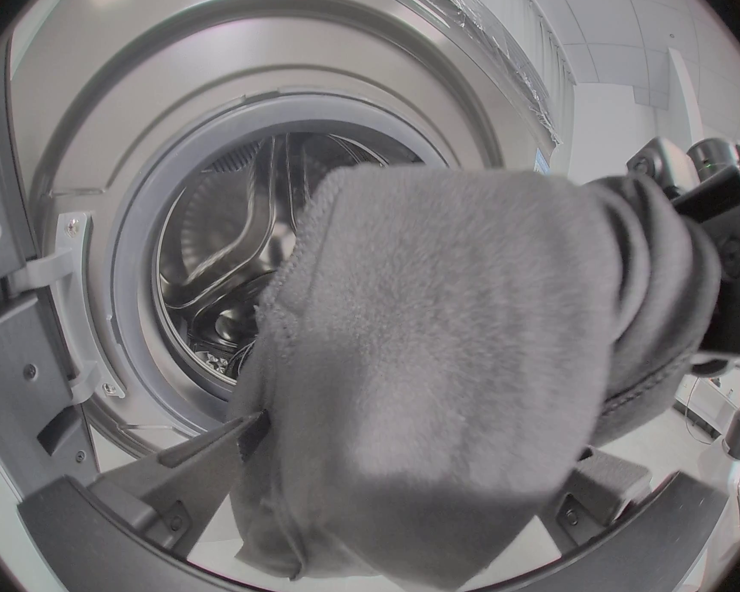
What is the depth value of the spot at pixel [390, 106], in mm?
127 millimeters.
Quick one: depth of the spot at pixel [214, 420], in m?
0.152 meters.
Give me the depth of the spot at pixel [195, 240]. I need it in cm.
31.6 centimeters.
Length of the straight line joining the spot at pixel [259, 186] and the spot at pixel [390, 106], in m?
0.302 meters.
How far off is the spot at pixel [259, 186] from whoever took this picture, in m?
0.339 meters.
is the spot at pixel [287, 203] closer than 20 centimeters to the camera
No.
